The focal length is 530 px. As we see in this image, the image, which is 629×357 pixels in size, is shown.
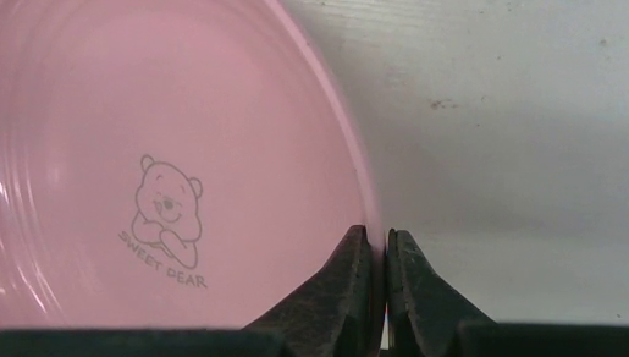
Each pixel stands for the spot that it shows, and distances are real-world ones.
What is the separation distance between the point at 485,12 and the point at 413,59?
0.035 meters

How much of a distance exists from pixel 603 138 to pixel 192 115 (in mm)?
166

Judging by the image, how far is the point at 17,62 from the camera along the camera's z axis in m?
0.208

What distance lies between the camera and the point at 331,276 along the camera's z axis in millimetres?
104

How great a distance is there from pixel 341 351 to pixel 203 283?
0.130 metres

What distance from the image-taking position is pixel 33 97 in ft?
0.701

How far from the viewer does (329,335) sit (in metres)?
0.076

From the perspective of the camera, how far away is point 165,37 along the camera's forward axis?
6.81 inches

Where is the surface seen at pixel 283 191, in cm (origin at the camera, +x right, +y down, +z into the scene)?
(-0.9, 0.4, 16.7)

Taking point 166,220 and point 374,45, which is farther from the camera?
point 374,45

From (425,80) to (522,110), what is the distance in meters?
0.043

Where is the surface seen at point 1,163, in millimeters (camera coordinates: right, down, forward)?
(-123, -6, 229)

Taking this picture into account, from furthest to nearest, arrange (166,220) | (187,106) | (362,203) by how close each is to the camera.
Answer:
1. (166,220)
2. (187,106)
3. (362,203)

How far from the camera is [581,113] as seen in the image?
8.33 inches

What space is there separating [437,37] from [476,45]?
1.7 centimetres

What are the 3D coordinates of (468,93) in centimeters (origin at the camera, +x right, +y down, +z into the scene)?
(6.6, -3.6, 21.9)

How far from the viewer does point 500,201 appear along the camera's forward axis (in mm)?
226

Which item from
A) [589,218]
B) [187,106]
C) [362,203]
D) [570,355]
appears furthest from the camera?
[589,218]

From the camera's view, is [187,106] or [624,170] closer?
[187,106]

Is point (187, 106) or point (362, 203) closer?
point (362, 203)

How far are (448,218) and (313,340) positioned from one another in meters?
0.169

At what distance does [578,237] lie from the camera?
0.223m

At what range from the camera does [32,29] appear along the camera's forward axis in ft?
0.648
